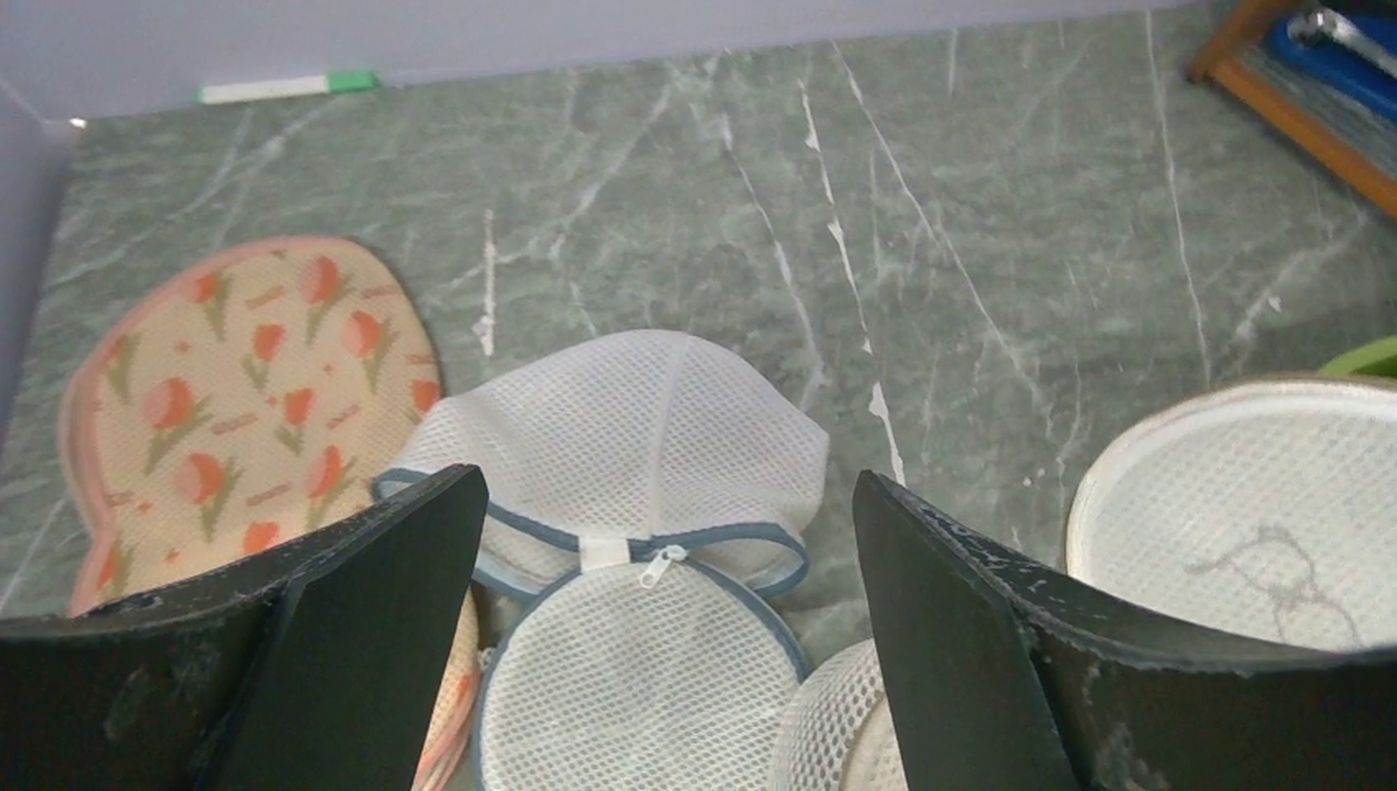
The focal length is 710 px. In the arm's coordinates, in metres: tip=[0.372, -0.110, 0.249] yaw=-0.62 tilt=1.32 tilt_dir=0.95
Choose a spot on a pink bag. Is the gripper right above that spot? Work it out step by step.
Pink bag: at (231, 396)
Spot straight below the gripper: (682, 620)
Offset right in the image ≈ -0.252 m
Offset up in the image ≈ 0.115 m
Image right, in the arm's axes = (cos(yaw), sin(yaw)) = (cos(-0.62), sin(-0.62)) = (0.814, -0.581)
Image up, in the arm's axes = (-sin(yaw), cos(yaw)) = (0.581, 0.814)
Move = offset right × image right + offset up × image up = -0.252 × (0.814, -0.581) + 0.115 × (0.581, 0.814) = (-0.138, 0.240) m
Goal = tip + move = (0.372, -0.110) + (-0.138, 0.240) = (0.234, 0.130) m
Distance to move = √((-0.138)² + 0.240²) = 0.277 m
Lined up (within 0.02 m)? 0.277 ≥ 0.02, so no
